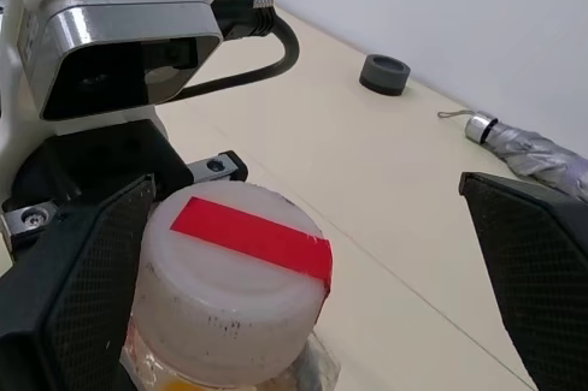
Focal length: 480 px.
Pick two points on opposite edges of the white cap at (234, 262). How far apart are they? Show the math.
Real size ≈ 4.5 cm
Opposite edges: (218, 385), (246, 183)
Apparent size = √((246 − 218)² + (385 − 183)²) = 204 px
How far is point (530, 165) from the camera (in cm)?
53.0
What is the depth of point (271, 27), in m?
0.164
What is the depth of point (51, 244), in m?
0.068
